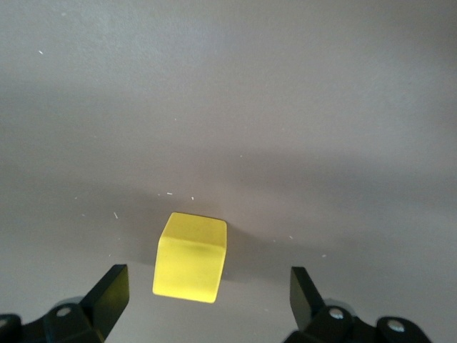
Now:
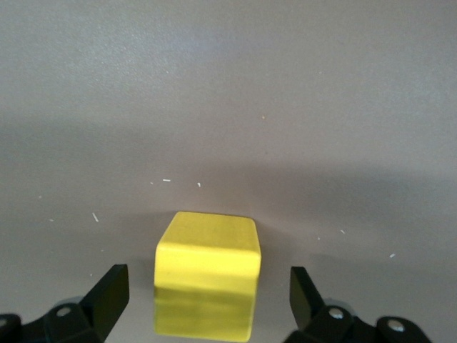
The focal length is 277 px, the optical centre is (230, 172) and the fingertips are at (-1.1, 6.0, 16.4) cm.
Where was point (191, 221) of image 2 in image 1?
[182, 220]
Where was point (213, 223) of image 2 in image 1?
[197, 223]
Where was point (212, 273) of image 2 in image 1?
[194, 259]
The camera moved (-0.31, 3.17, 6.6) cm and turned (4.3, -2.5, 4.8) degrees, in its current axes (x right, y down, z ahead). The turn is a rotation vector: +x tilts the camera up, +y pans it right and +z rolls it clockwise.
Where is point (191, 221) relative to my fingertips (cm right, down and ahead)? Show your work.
Match in image 1: (182, 220)
Lens distortion: small
Without the rotation = (182, 220) rotated by (-4.3, 2.5, -4.8) degrees = (199, 245)
Parallax in y = 245 − 221 = 24 px
Pixels from centre = 245 − 172 = 73 px
Depth = (focal length × move down − pixels from centre × move ahead) ÷ parallax = (277 × 3.17 − 73 × 6.6) ÷ 24 = (878.09 − 481.8) ÷ 24 = 396.29 ÷ 24 = 16.5 cm
Right of the camera = (x − centre x) × depth ÷ focal length = (191 − 230) × 16.5 ÷ 277 = -2.3 cm
Down from the camera = (y − centre y) × depth ÷ focal length = (221 − 172) × 16.5 ÷ 277 = 2.9 cm
Offset = (right, down, depth) − fingertips = (-2.3, 2.9, 16.5) − (-1.1, 6.0, 16.4) = (-1.2, -3.1, 0.1) cm
Is that point where the fingertips would close? no
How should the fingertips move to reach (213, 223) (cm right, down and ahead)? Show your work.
Match in image 1: (197, 223)
Lens distortion: small
Without the rotation = (197, 223) rotated by (-4.3, 2.5, -4.8) degrees = (214, 247)
Parallax in y = 247 − 223 = 24 px
Pixels from centre = 247 − 172 = 75 px
Depth = (focal length × move down − pixels from centre × move ahead) ÷ parallax = (277 × 3.17 − 75 × 6.6) ÷ 24 = (878.09 − 495) ÷ 24 = 383.09 ÷ 24 = 16.0 cm
Right of the camera = (x − centre x) × depth ÷ focal length = (213 − 230) × 16.0 ÷ 277 = -1.0 cm
Down from the camera = (y − centre y) × depth ÷ focal length = (223 − 172) × 16.0 ÷ 277 = 2.9 cm
Offset = (right, down, depth) − fingertips = (-1.0, 2.9, 16.0) − (-1.1, 6.0, 16.4) = (0.1, -3.1, -0.4) cm
Is that point where the fingertips would close? no
